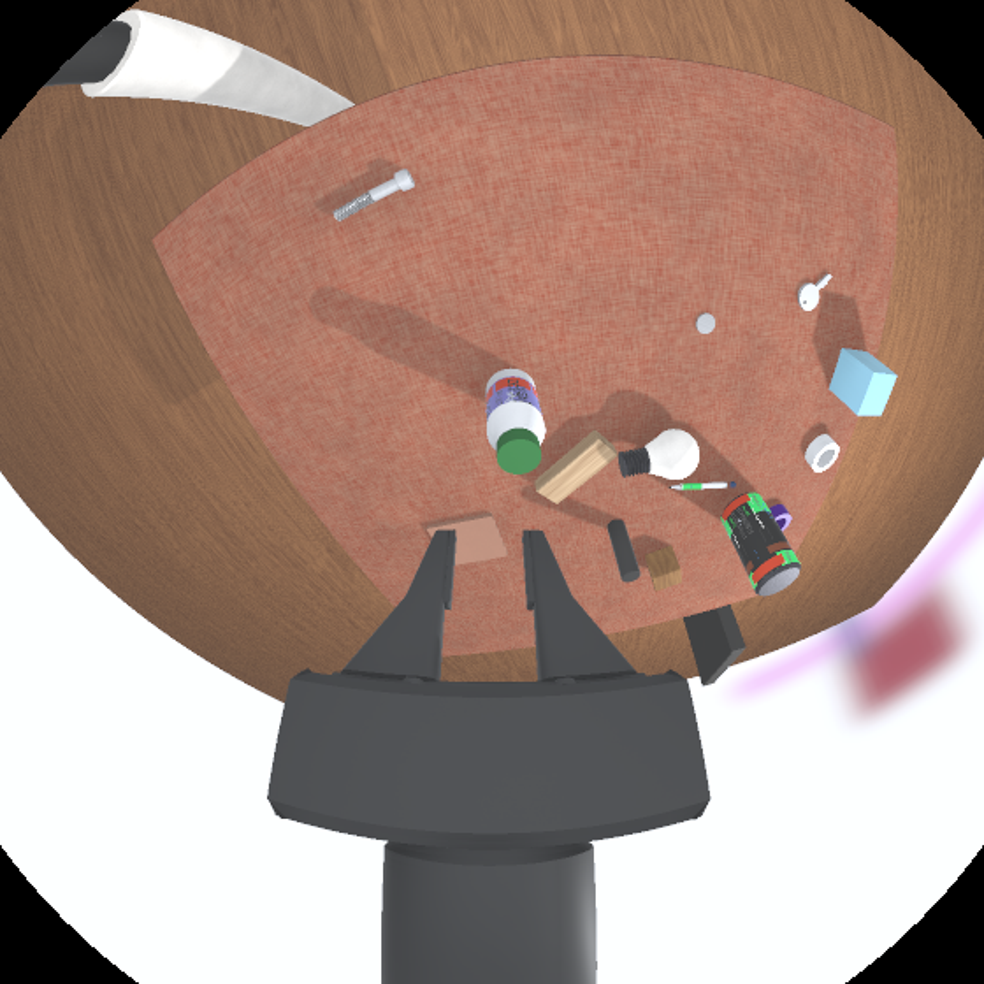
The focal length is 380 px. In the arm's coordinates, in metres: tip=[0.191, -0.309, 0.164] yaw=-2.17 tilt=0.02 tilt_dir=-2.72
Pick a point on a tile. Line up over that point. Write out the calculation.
Tile: pixel (475, 538)
Spot straight below the gripper: (484, 331)
Error right in the image ≈ -0.013 m
Error up in the image ≈ -0.246 m
Image right, in the arm's axes = (cos(yaw), sin(yaw)) = (cos(-2.17), sin(-2.17)) = (-0.564, -0.826)
Image up, in the arm's axes = (-sin(yaw), cos(yaw)) = (0.826, -0.564)
Move = error right × image right + error up × image up = -0.013 × (-0.564, -0.826) + (-0.246) × (0.826, -0.564) = (-0.196, 0.149) m
Goal = tip + move = (0.191, -0.309) + (-0.196, 0.149) = (-0.005, -0.160) m
Distance to move = √((-0.196)² + 0.149²) = 0.246 m
Lined up already (within 0.02 m)? 0.246 ≥ 0.02, so no
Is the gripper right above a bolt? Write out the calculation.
Bolt: pixel (376, 194)
Spot straight below the gripper: (484, 331)
Error right in the image ≈ -0.072 m
Error up in the image ≈ 0.114 m
Image right, in the arm's axes = (cos(yaw), sin(yaw)) = (cos(-2.17), sin(-2.17)) = (-0.564, -0.826)
Image up, in the arm's axes = (-sin(yaw), cos(yaw)) = (0.826, -0.564)
Move = error right × image right + error up × image up = -0.072 × (-0.564, -0.826) + 0.114 × (0.826, -0.564) = (0.135, -0.005) m
Goal = tip + move = (0.191, -0.309) + (0.135, -0.005) = (0.326, -0.314) m
Distance to move = √(0.135² + (-0.005)²) = 0.135 m
Lined up (within 0.02 m)? 0.135 ≥ 0.02, so no
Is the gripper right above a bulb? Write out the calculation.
Bulb: pixel (663, 455)
Spot straight below the gripper: (484, 331)
Error right in the image ≈ 0.163 m
Error up in the image ≈ -0.096 m
Image right, in the arm's axes = (cos(yaw), sin(yaw)) = (cos(-2.17), sin(-2.17)) = (-0.564, -0.826)
Image up, in the arm's axes = (-sin(yaw), cos(yaw)) = (0.826, -0.564)
Move = error right × image right + error up × image up = 0.163 × (-0.564, -0.826) + (-0.096) × (0.826, -0.564) = (-0.171, -0.080) m
Goal = tip + move = (0.191, -0.309) + (-0.171, -0.080) = (0.020, -0.389) m
Distance to move = √((-0.171)² + (-0.080)²) = 0.189 m
Lined up (within 0.02 m)? 0.189 ≥ 0.02, so no
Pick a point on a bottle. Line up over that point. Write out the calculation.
Bottle: pixel (513, 420)
Spot straight below the gripper: (484, 331)
Error right in the image ≈ 0.019 m
Error up in the image ≈ -0.038 m
Image right, in the arm's axes = (cos(yaw), sin(yaw)) = (cos(-2.17), sin(-2.17)) = (-0.564, -0.826)
Image up, in the arm's axes = (-sin(yaw), cos(yaw)) = (0.826, -0.564)
Move = error right × image right + error up × image up = 0.019 × (-0.564, -0.826) + (-0.038) × (0.826, -0.564) = (-0.042, 0.006) m
Goal = tip + move = (0.191, -0.309) + (-0.042, 0.006) = (0.149, -0.303) m
Distance to move = √((-0.042)² + 0.006²) = 0.042 m
Lined up already (within 0.02 m)? 0.042 ≥ 0.02, so no
